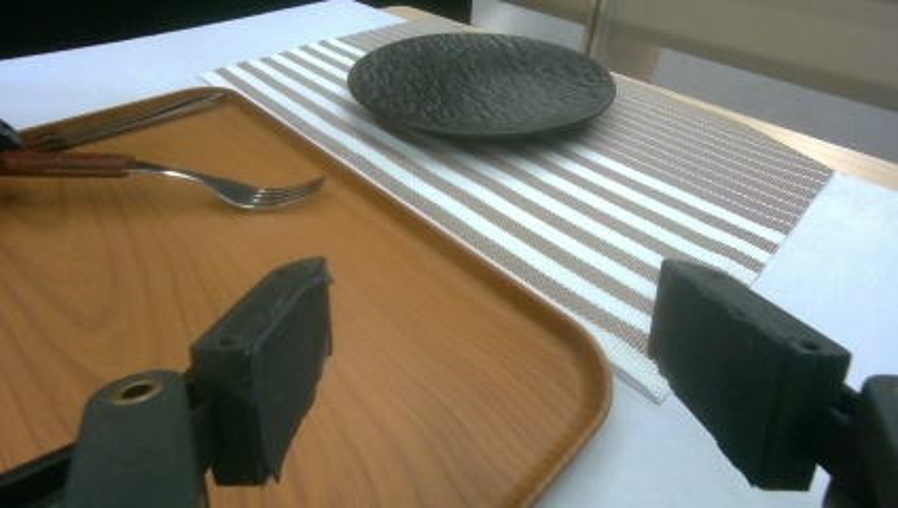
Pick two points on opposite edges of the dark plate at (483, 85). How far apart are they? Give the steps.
Actual span ≈ 20.1 cm
Edges: (350, 85), (613, 85)
Apparent span = 613 − 350 = 263 px
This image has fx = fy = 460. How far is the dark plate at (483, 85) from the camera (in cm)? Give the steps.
Distance from the camera = focal length × actual span / apparent span = 460 × 20.1 / 263 = 35.2 cm
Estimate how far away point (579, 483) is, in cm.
15.6
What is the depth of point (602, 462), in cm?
16.1
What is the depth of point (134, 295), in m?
0.210
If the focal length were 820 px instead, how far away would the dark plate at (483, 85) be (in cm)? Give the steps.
Distance from the camera = focal length × actual span / apparent span = 820 × 20.1 / 263 = 62.7 cm
